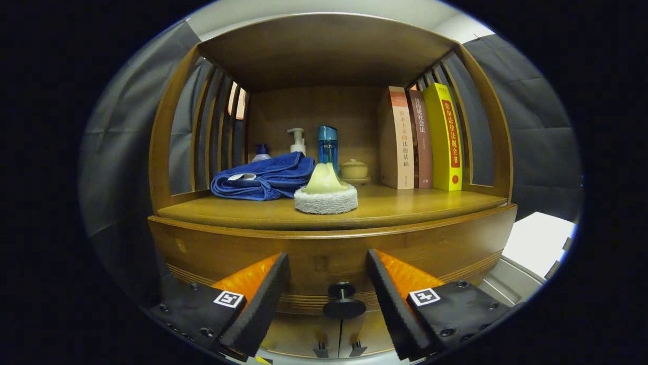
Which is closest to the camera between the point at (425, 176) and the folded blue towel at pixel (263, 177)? The folded blue towel at pixel (263, 177).
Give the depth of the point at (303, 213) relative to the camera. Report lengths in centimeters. Around 19.8 cm.
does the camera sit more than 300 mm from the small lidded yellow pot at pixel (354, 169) Yes.
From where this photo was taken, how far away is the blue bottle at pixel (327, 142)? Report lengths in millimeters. Around 463 mm.
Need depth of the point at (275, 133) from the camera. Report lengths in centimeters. Around 52.5 cm.
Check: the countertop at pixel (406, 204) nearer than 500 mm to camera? Yes.
